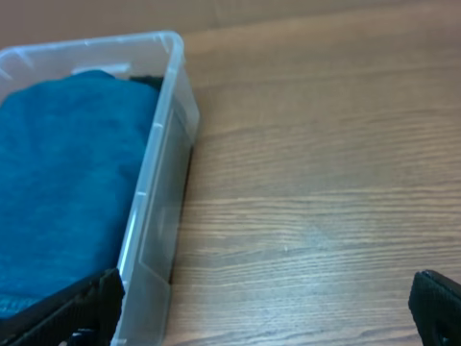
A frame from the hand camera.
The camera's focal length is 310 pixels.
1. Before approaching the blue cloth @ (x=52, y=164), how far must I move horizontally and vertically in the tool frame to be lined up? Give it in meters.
Left by 0.251 meters and down by 0.071 meters
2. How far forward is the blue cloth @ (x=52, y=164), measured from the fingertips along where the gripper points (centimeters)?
25.7 centimeters
